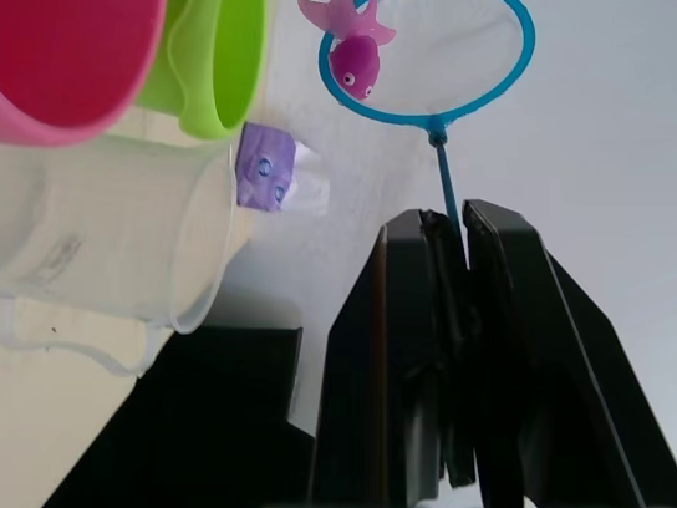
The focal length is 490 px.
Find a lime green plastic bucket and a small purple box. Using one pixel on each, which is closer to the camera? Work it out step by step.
Lime green plastic bucket: at (203, 81), depth ≈ 25.0 cm
Small purple box: at (266, 156), depth ≈ 65.2 cm
Comparison: 25.0 < 65.2
Closer to the camera: lime green plastic bucket
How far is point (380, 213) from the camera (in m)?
0.782
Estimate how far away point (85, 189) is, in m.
0.219
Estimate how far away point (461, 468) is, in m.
0.069
